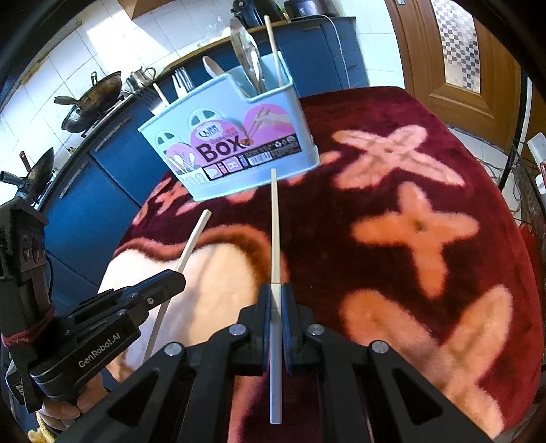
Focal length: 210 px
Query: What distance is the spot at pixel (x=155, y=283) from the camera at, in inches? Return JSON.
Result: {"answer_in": 5.6}
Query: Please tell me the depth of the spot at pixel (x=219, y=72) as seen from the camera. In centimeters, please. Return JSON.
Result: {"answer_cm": 18.0}
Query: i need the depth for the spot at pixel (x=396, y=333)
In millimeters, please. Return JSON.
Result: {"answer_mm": 105}
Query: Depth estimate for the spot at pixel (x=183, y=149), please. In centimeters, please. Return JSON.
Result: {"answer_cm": 21.9}
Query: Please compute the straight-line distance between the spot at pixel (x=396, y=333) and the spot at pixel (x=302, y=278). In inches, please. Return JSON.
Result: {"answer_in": 3.2}
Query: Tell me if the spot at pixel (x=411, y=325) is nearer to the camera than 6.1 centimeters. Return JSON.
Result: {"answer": false}
